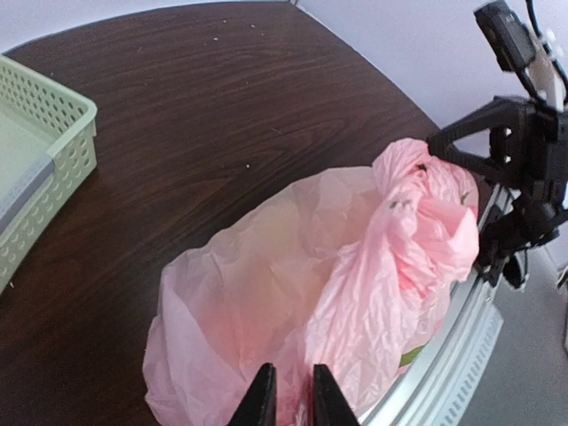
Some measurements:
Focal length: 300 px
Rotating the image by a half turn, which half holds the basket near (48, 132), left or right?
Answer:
Right
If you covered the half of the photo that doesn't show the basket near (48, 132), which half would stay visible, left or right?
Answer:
Left
